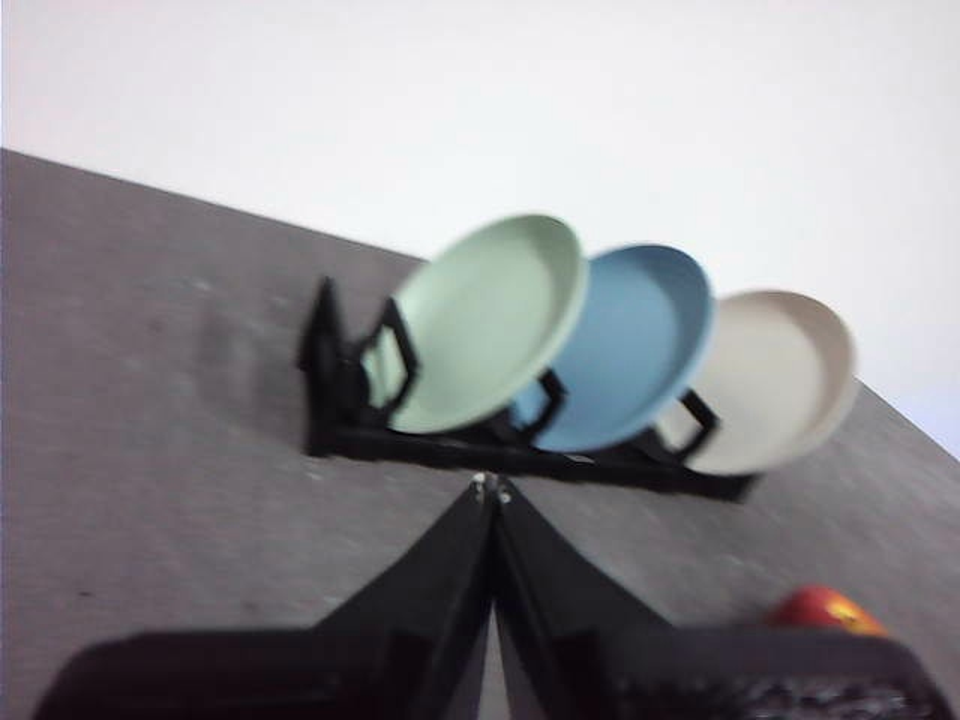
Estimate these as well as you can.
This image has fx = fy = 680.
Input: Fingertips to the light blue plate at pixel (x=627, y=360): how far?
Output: It measures 43.8 centimetres.
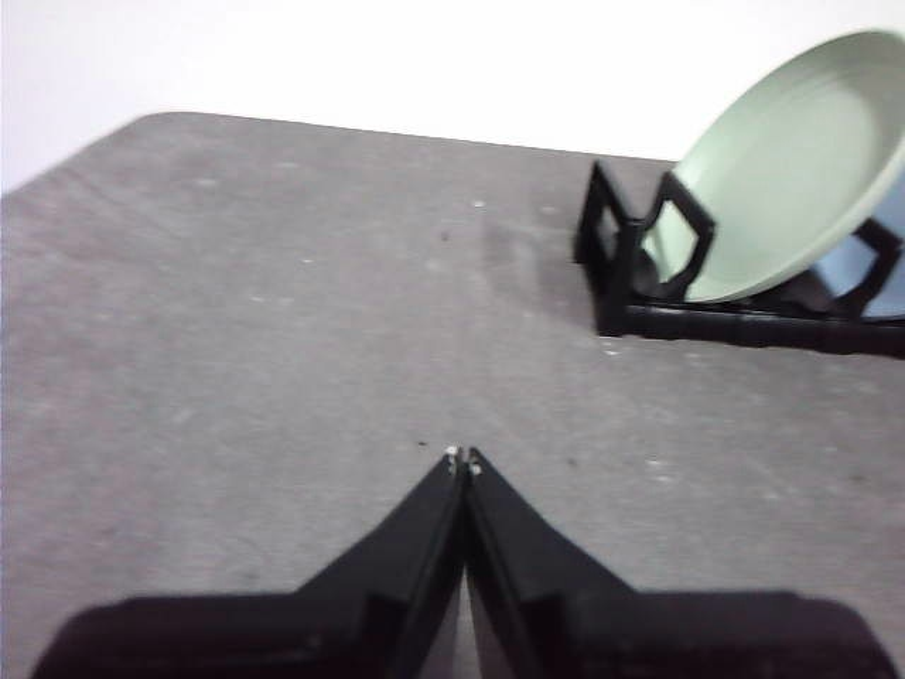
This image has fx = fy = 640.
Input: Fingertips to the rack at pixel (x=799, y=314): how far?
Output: It measures 37.8 centimetres.
